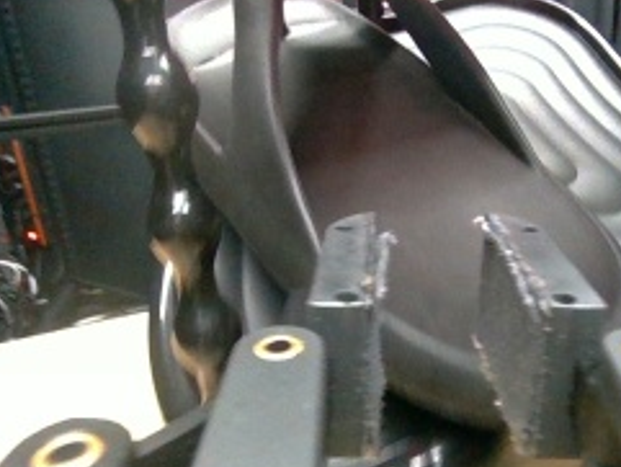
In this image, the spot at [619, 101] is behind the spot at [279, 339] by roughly 9 inches.
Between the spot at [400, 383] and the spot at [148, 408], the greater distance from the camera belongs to the spot at [148, 408].
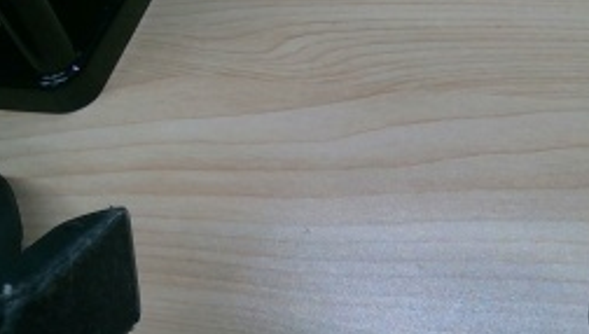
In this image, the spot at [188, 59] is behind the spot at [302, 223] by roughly 2 inches.
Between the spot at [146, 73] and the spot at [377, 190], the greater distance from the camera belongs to the spot at [146, 73].
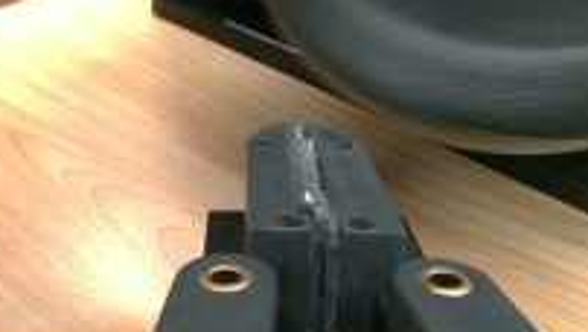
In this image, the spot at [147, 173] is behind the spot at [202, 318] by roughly 6 inches.
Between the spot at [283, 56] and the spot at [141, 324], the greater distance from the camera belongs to the spot at [283, 56].
